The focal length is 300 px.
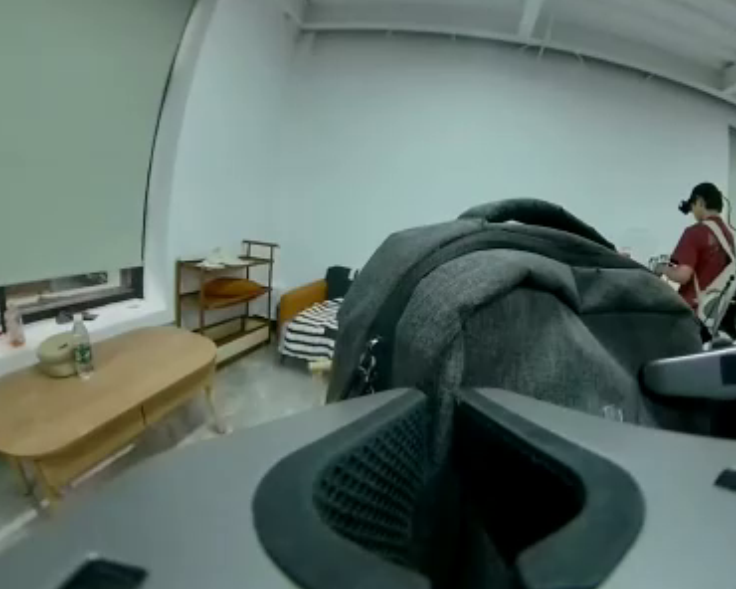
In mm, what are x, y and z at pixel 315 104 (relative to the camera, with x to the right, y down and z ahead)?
(-659, -2023, 2932)

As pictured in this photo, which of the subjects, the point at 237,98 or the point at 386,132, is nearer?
the point at 237,98

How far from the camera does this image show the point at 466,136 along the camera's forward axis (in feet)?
8.378

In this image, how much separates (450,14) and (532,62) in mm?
988

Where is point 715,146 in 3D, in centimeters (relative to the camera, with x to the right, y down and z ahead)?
(379.5, -155.2, 166.8)

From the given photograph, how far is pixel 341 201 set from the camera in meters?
3.050

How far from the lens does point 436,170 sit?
2.708 m

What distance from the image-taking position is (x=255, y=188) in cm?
299.2

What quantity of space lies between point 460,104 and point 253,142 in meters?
2.099

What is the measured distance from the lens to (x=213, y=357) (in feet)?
5.509

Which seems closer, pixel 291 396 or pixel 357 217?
pixel 291 396

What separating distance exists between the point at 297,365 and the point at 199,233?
1.393 metres

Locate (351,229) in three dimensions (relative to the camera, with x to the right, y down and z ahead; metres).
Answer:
(-0.185, -0.656, 3.075)

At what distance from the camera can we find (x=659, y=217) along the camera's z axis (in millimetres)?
2099

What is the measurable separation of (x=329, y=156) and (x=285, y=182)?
57.1cm

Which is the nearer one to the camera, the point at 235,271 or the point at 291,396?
the point at 291,396

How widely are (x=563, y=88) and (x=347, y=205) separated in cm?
258.9

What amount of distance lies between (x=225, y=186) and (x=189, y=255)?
696 millimetres

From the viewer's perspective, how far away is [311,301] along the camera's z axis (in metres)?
2.821

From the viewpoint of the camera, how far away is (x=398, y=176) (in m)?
2.828

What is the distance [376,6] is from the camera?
91.91 inches
